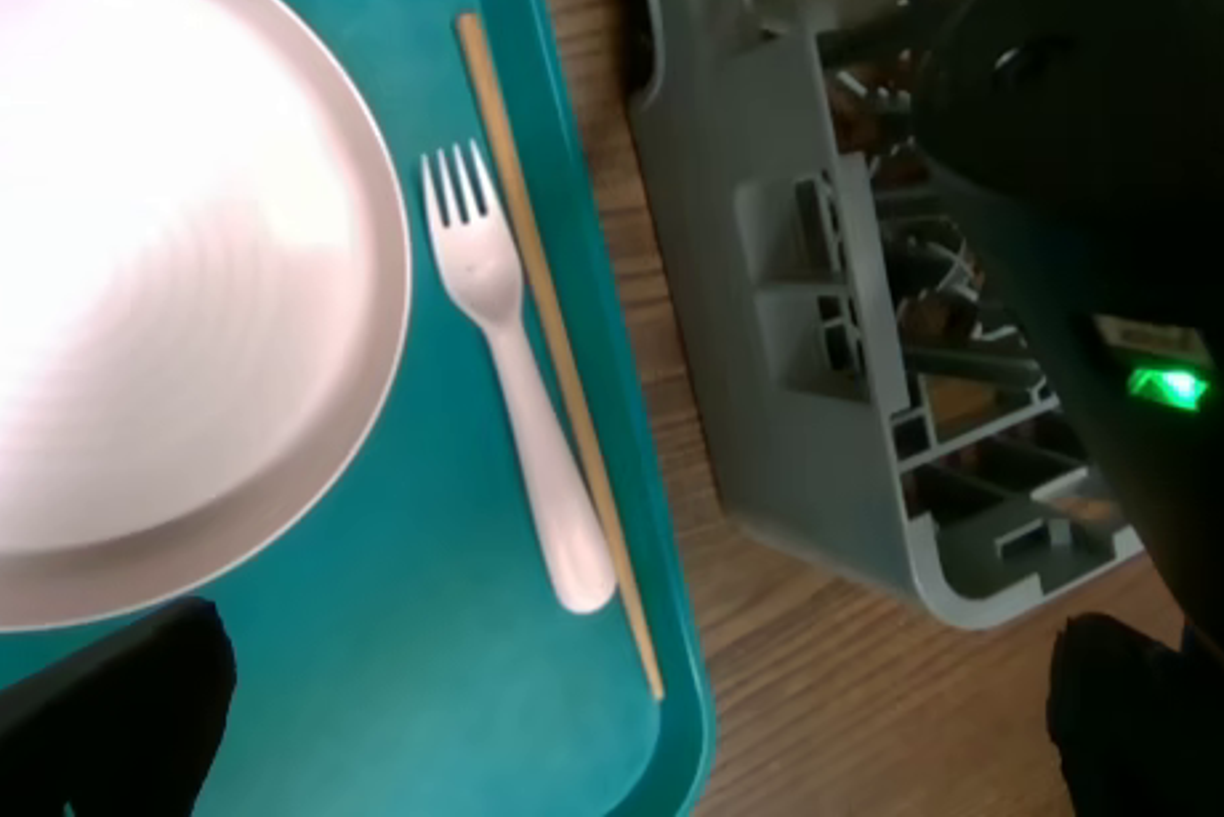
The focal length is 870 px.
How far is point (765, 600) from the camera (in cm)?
32.6
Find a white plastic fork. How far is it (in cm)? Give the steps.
Location: (477, 262)
Edges: (440, 150), (593, 609)
Size in the image = √((593 − 440)² + (609 − 150)²) = 484 px
True size ≈ 15.8 cm
Depth = focal length × true size ÷ size in the image = 870 × 15.8 ÷ 484 = 28.4 cm
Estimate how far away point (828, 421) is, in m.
0.241
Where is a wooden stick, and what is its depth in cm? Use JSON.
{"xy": [472, 35], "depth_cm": 26.4}
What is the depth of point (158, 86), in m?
0.234
